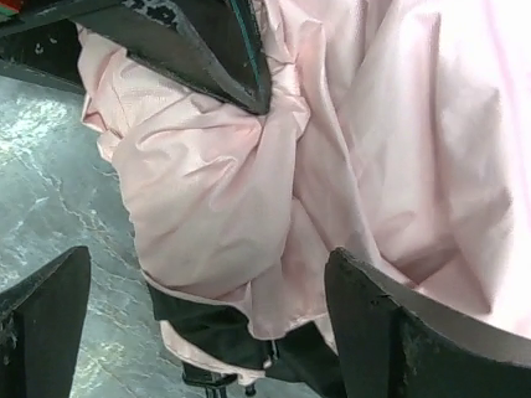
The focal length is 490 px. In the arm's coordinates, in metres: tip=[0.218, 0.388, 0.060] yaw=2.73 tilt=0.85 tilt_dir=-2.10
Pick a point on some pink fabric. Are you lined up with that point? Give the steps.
Pink fabric: at (434, 138)
Where the gripper would land if lowered vertically: (206, 260)
Gap right in the image ≈ 0.075 m
Gap up in the image ≈ 0.038 m
Image right, in the arm's axes = (cos(yaw), sin(yaw)) = (cos(2.73), sin(2.73)) = (-0.916, 0.400)
Image up, in the arm's axes = (-sin(yaw), cos(yaw)) = (-0.400, -0.916)
Move = gap right * image right + gap up * image up = 0.075 * (-0.916, 0.400) + 0.038 * (-0.400, -0.916) = (-0.084, -0.005) m
Target = tip + move = (0.218, 0.388) + (-0.084, -0.005) = (0.134, 0.383) m
Length of the move = sqrt((-0.084)^2 + (-0.005)^2) = 0.084 m
Lined up (within 0.02 m)? 0.084 >= 0.02, so no
